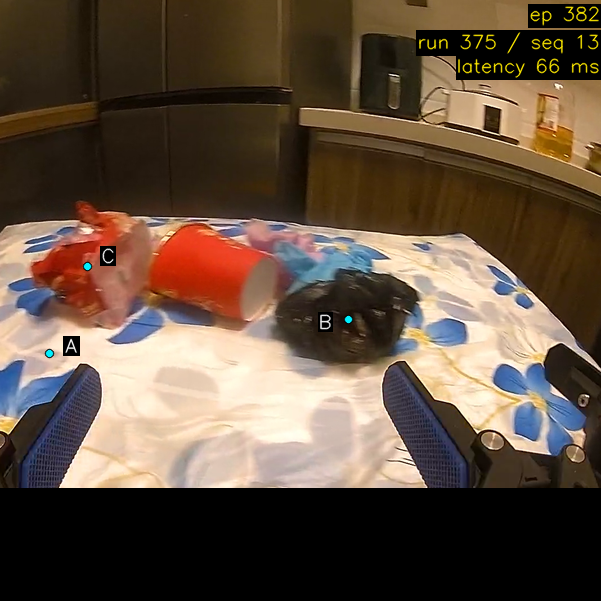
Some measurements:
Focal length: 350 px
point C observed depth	21cm
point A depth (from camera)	19cm
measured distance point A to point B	21cm
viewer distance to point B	22cm
